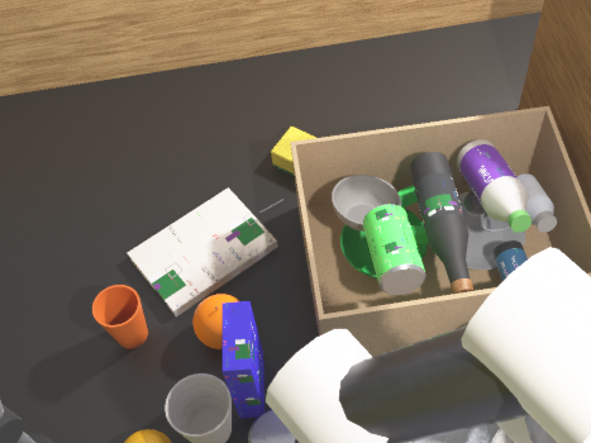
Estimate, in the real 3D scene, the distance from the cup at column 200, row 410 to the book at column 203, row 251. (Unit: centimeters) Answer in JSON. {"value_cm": 26}
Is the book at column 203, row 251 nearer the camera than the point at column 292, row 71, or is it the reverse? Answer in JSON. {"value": "book at column 203, row 251"}
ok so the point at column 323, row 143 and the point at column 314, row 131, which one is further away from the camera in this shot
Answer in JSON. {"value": "point at column 314, row 131"}
